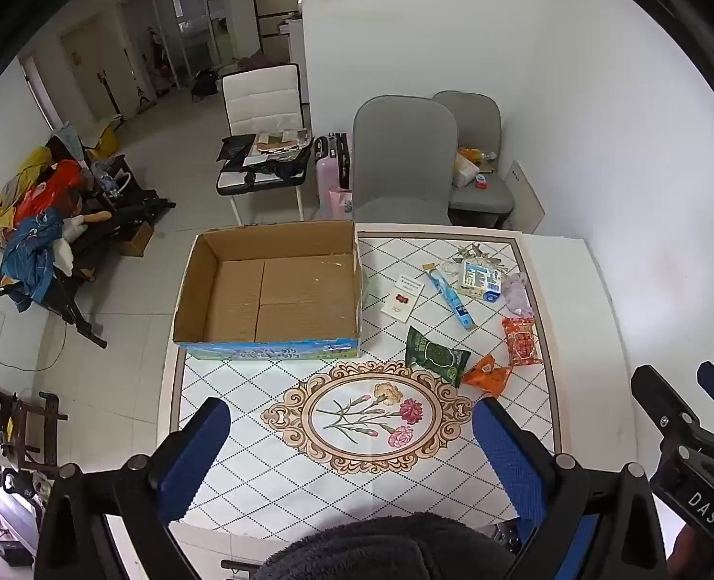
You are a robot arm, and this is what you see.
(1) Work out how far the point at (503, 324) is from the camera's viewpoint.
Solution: 58.5 cm
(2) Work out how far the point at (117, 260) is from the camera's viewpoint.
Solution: 156.4 cm
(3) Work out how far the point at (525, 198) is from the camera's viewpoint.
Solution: 113.7 cm
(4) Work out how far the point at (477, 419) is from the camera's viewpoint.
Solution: 10.6 cm
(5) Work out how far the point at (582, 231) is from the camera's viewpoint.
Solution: 79.0 cm
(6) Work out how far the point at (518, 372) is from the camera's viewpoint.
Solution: 54.2 cm
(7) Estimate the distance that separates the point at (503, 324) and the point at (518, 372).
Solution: 10.9 cm
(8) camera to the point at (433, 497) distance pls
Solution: 42.3 cm
